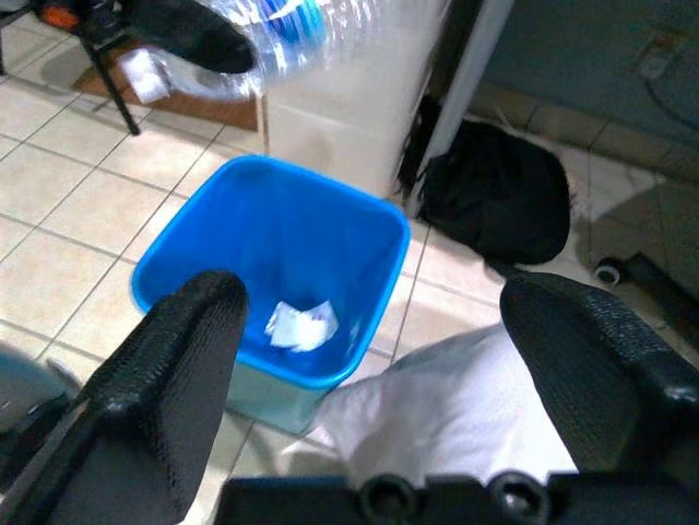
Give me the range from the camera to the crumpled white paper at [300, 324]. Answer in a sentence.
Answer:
It's 30.2 inches away.
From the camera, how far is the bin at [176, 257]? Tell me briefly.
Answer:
About 20.3 inches from the camera.
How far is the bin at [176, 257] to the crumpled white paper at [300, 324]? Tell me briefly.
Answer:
Straight line: 11.9 inches.
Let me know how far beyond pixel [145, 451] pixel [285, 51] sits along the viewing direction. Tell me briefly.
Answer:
by 7.9 inches
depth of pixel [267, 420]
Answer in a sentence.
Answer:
That's 27.0 inches.
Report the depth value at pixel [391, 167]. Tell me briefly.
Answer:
Somewhere near 35.0 inches.
